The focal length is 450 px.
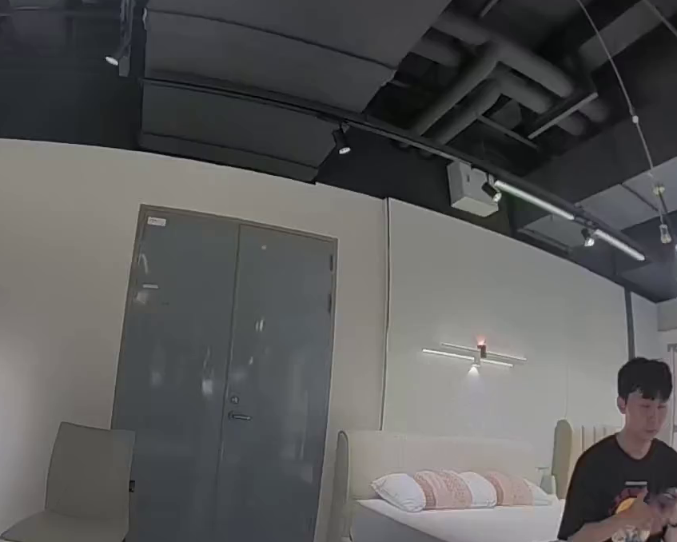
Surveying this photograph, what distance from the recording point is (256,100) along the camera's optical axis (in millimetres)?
2605

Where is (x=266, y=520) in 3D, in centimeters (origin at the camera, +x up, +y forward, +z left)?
(-163.3, 265.9, 41.0)

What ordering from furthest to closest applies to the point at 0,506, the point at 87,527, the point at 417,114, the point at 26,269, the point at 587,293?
the point at 587,293, the point at 417,114, the point at 26,269, the point at 0,506, the point at 87,527

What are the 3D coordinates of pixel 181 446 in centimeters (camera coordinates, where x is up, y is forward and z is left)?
(-108.9, 255.5, 95.8)

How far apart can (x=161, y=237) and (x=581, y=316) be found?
4.185 m

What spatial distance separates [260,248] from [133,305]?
0.978 metres

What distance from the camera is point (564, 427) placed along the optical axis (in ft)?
12.891

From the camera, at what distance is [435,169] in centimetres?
420.0

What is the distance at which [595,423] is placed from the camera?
429.9 centimetres

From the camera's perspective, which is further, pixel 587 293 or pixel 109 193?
pixel 587 293

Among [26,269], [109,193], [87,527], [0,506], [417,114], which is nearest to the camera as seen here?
[87,527]

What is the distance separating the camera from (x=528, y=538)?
1.804 m

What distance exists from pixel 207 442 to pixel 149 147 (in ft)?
6.855

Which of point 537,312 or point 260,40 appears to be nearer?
point 260,40

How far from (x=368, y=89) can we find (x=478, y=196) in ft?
6.096

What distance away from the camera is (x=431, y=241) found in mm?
3838

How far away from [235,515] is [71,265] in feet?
6.473

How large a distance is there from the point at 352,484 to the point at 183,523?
1.124m

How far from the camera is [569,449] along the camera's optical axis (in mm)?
3786

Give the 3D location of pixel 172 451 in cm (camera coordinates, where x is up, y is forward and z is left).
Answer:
(-111.4, 252.2, 100.7)

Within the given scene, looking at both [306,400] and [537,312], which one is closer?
[306,400]

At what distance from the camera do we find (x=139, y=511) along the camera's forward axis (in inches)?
91.16

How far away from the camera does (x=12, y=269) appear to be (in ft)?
7.834
